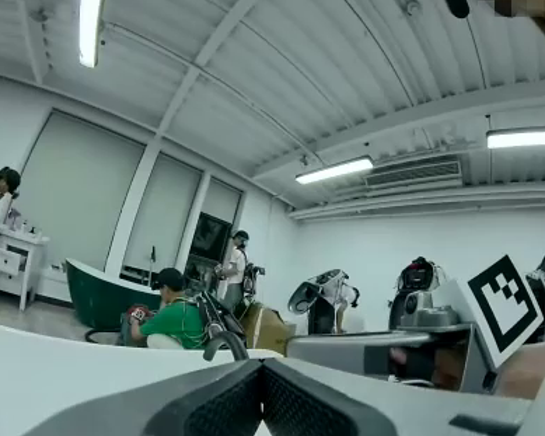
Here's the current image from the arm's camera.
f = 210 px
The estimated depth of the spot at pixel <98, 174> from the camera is 2.41 m.
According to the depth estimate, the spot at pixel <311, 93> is 2.07 m from the camera.
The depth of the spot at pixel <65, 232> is 2.04 m.
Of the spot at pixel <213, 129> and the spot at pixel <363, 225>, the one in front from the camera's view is the spot at pixel <213, 129>.
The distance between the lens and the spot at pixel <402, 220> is 3.08 m.
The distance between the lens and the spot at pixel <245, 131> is 2.82 m.
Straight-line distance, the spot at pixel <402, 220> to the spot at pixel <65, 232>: 4.82 m.
